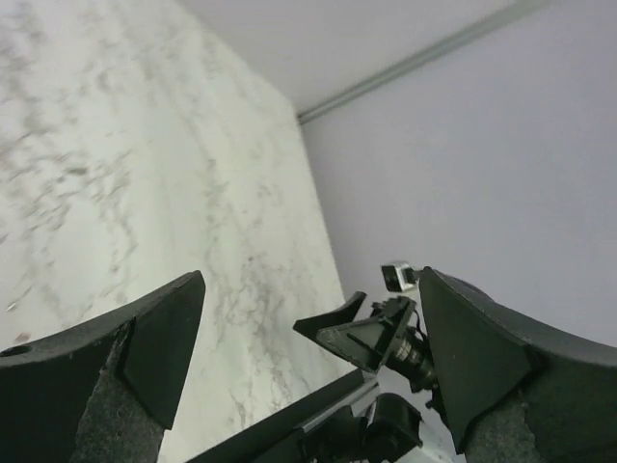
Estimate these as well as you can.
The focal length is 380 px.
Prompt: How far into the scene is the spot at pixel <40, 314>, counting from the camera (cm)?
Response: 30.1 cm

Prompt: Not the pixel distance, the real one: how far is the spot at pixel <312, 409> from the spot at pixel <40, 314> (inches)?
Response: 17.5 in

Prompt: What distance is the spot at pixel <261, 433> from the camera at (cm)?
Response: 48.9 cm

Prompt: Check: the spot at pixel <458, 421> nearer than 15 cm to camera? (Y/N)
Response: Y

